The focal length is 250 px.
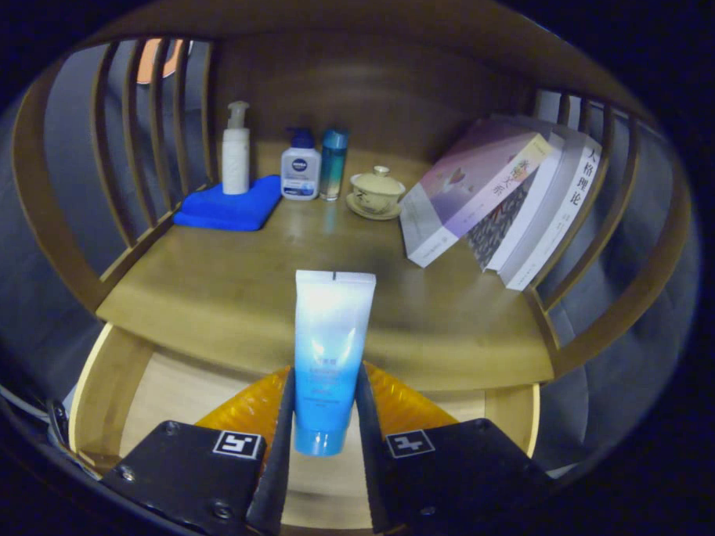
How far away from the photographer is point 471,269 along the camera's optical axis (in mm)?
318

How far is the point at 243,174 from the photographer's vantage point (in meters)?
0.344

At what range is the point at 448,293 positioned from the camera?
10.84 inches

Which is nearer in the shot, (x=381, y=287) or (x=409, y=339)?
(x=409, y=339)

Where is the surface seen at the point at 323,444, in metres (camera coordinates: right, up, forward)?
(-0.015, -0.110, 0.103)

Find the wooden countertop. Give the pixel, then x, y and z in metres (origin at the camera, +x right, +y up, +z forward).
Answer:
(229, 296), at (-0.124, -0.033, 0.221)

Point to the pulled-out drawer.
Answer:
[111, 374]

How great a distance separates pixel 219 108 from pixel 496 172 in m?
0.413

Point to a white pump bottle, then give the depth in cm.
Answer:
(236, 152), 31.2 cm

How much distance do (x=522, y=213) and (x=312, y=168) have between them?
0.298 metres

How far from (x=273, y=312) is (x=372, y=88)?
36.8cm

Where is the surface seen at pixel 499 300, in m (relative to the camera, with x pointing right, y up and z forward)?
(0.181, -0.046, 0.280)

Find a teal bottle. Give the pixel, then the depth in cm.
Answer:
(334, 162), 34.8 cm

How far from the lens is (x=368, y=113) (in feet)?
1.012

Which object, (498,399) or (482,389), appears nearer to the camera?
(482,389)

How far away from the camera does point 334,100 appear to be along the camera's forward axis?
0.291 metres

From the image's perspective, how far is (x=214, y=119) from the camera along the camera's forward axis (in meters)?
0.293

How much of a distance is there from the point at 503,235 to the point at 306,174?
295mm

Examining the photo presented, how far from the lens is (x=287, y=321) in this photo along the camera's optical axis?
21.3 cm

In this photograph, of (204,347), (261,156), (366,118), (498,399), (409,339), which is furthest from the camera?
(261,156)

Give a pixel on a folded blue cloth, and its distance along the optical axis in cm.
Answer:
(230, 207), 29.7 cm

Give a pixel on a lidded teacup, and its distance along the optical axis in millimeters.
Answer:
[376,193], 330 millimeters

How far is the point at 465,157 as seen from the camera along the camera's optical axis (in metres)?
0.281
